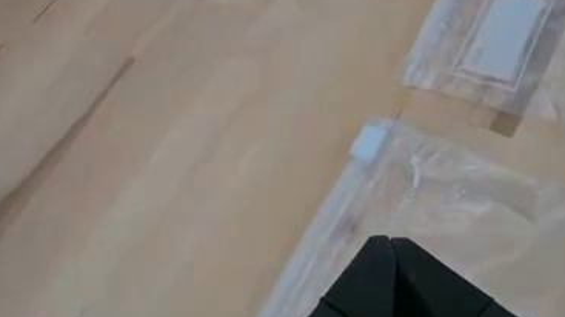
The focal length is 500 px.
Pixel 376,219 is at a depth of 18.0 cm.
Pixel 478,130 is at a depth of 18.6 cm.
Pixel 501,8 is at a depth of 21.2 cm.
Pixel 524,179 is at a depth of 17.2 cm.
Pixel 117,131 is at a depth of 23.4 cm.
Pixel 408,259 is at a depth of 8.8 cm.
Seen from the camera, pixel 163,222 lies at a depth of 20.4 cm.
